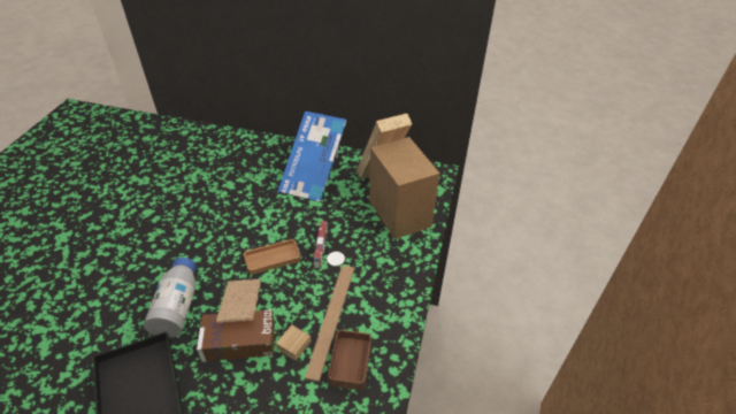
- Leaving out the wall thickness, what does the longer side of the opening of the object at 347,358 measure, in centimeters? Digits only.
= 7
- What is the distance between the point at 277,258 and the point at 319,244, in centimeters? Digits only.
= 7
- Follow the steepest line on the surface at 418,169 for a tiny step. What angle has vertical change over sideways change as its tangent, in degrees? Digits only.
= 0
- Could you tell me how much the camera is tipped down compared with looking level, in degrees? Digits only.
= 44
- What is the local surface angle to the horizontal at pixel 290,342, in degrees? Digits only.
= 1
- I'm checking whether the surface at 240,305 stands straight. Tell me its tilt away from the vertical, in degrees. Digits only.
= 67
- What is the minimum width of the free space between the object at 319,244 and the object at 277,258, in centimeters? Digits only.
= 2
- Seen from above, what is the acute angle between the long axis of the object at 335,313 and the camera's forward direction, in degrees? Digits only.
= 12
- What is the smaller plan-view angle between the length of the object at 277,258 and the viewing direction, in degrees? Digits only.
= 69
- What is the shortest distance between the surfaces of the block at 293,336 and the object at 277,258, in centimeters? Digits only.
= 11
